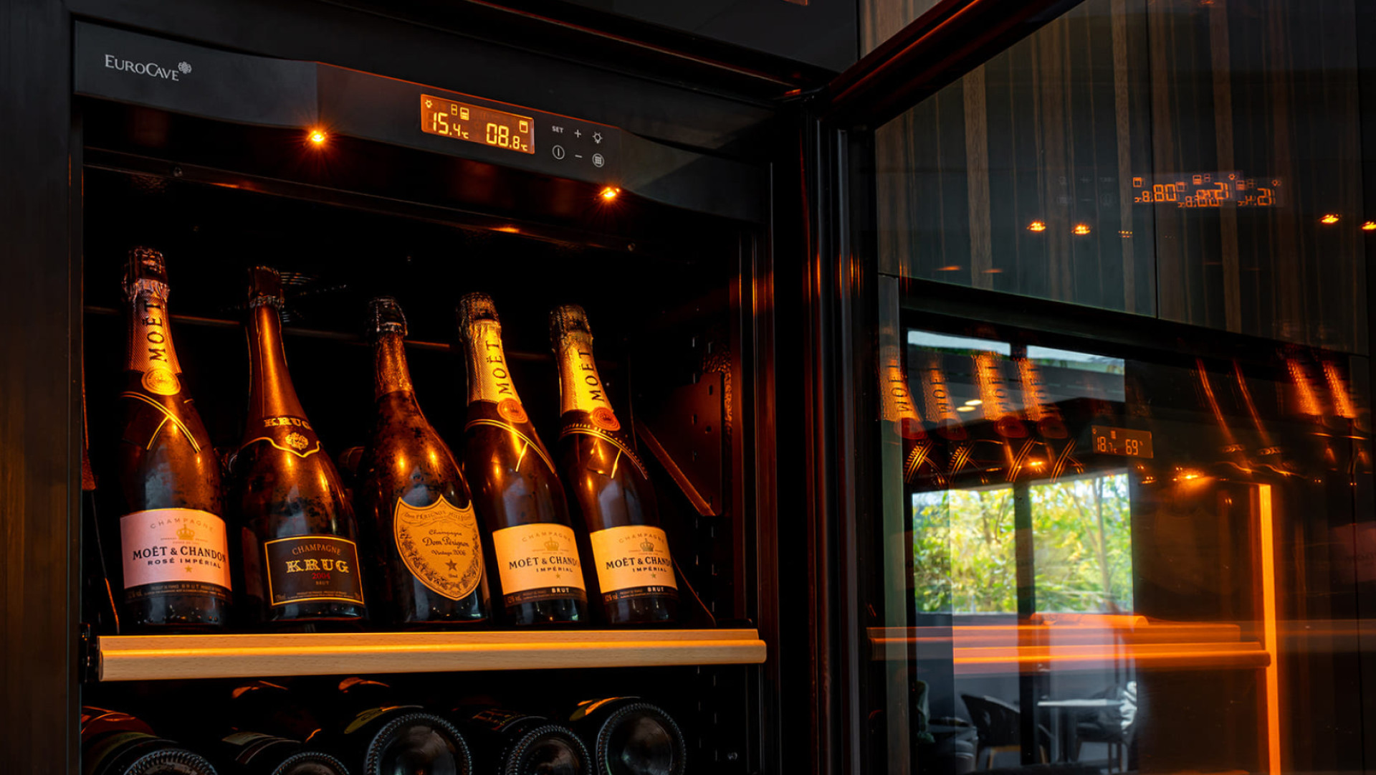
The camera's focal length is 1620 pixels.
Operator: Please estimate how far the dark glass bottle at <167, 477> lies from the wooden presentation shelf at <411, 652>.
Options: 0.7 feet | 1.0 feet | 0.4 feet | 0.3 feet
Robot: 1.0 feet
Operator: Give the depth of the bottle neck at <269, 369> relative to the camera.
Options: 24.7 feet | 8.2 feet | 4.7 feet | 14.3 feet
Robot: 4.7 feet
Operator: Which spans more at its longest, the wooden presentation shelf at <411, 652> or the dark glass bottle at <167, 477>?
Options: the dark glass bottle | the wooden presentation shelf
Robot: the wooden presentation shelf
